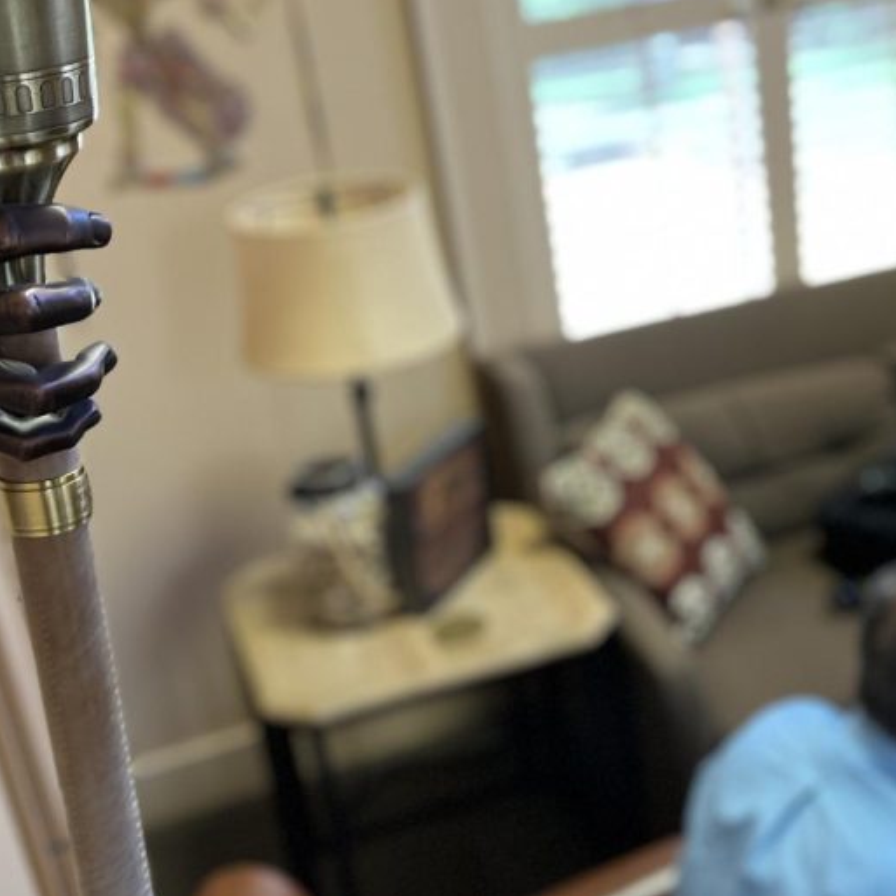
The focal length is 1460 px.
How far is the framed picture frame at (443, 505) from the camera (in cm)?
253.1
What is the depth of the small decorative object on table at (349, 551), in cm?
249.8
